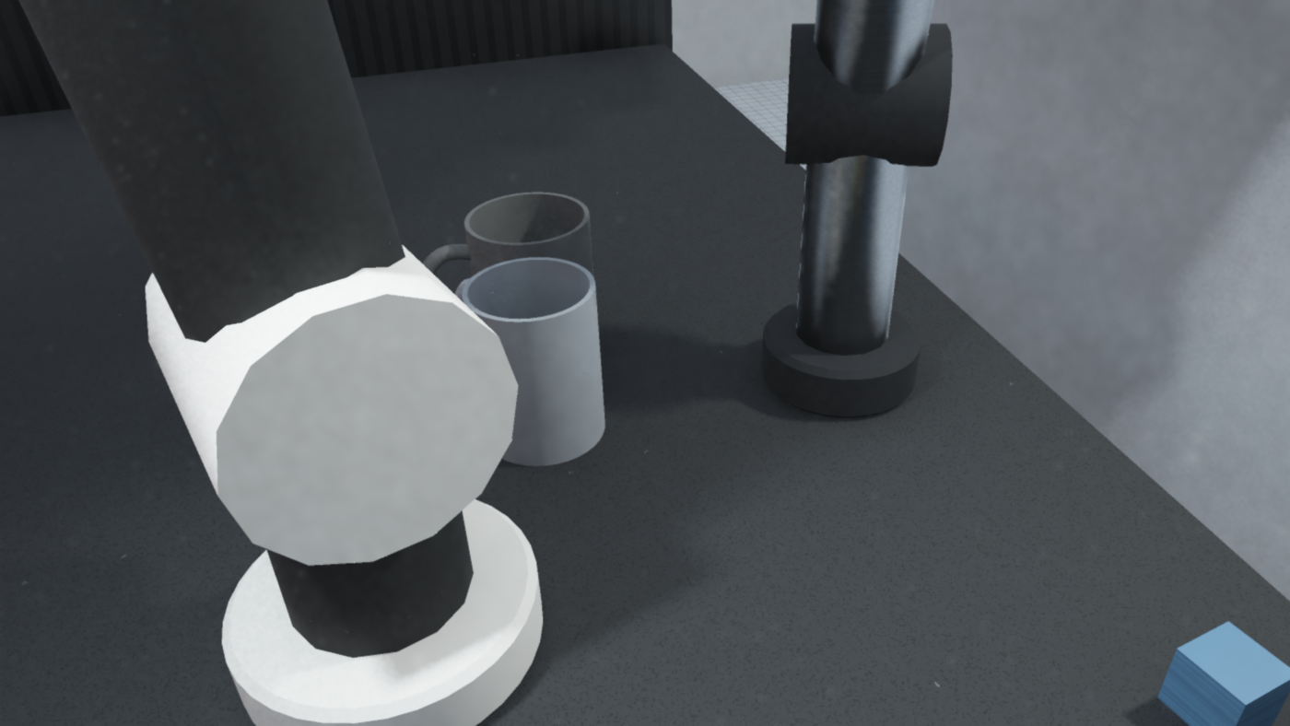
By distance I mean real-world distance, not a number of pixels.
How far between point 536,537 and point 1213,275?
66.7 centimetres

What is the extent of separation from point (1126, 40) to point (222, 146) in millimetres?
870

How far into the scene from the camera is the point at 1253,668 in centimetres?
39.3

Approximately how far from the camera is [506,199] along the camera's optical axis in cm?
65.8

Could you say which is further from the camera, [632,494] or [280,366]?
[632,494]

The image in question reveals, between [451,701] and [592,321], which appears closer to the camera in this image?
[451,701]

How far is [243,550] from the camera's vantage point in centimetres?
51.5

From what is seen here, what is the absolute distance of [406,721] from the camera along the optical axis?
0.392 meters

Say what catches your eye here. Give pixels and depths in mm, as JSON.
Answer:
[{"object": "block", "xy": [1225, 681], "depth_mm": 388}]

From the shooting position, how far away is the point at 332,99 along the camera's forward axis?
0.301 meters

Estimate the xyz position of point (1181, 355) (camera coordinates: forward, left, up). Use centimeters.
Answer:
(89.8, -49.8, 0.7)

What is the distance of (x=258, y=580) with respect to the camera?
0.448 meters

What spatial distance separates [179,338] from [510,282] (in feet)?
0.825

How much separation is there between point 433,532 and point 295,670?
0.098 metres

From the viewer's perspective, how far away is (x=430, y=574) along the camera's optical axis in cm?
40.3

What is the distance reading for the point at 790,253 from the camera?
78.2 centimetres

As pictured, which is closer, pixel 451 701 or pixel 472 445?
pixel 472 445

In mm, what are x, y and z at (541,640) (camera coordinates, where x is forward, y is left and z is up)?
(457, 49, -131)
